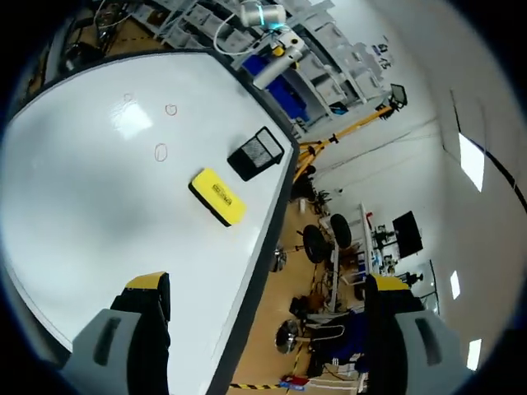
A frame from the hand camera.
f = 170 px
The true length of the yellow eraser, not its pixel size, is 0.112 meters.
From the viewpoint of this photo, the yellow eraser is 0.284 meters away.
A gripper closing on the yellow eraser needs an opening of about 0.054 meters.
